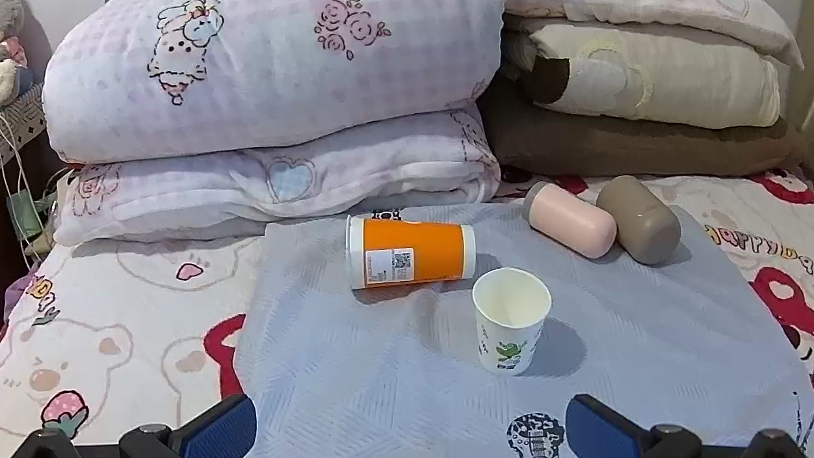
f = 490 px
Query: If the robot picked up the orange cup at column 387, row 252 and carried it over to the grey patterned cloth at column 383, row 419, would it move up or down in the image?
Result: down
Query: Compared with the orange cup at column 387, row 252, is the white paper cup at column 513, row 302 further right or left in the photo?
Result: right
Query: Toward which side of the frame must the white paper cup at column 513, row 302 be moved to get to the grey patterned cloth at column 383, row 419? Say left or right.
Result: left
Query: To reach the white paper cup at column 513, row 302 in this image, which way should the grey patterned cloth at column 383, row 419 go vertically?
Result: up
